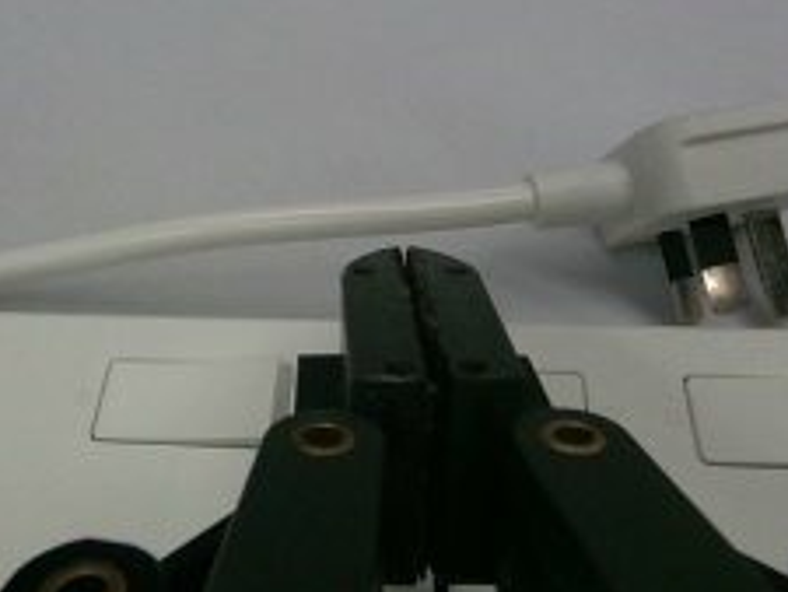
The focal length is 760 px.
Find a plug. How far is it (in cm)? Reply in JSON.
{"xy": [709, 173], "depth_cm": 12.5}
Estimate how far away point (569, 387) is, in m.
0.112
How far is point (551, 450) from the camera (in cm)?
6.8
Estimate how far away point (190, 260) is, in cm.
16.2
